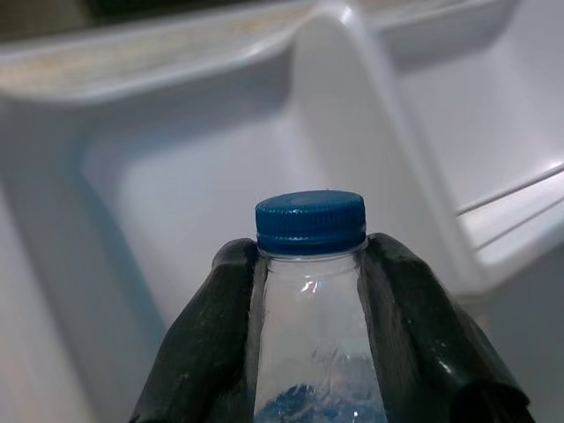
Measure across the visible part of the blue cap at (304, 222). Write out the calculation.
True size: about 2.8 cm
Opposite edges: (255, 225), (365, 220)
Size in pixels = sqrt((365 - 255)^2 + (225 - 220)^2) = 110 px
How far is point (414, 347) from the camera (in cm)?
6.0
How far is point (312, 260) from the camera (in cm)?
8.6
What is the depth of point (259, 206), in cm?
9.4
